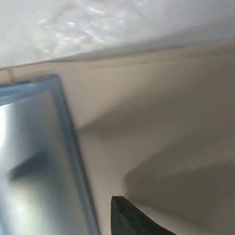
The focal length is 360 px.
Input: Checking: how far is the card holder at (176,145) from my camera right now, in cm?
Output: 14.9 centimeters
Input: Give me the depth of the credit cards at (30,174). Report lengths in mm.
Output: 156 millimeters
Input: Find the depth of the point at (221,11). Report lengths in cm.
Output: 12.7 centimeters
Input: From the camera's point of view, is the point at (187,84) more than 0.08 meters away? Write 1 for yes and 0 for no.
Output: 1
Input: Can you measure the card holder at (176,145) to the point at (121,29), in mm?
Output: 50 millimeters
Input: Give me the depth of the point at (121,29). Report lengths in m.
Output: 0.139 meters
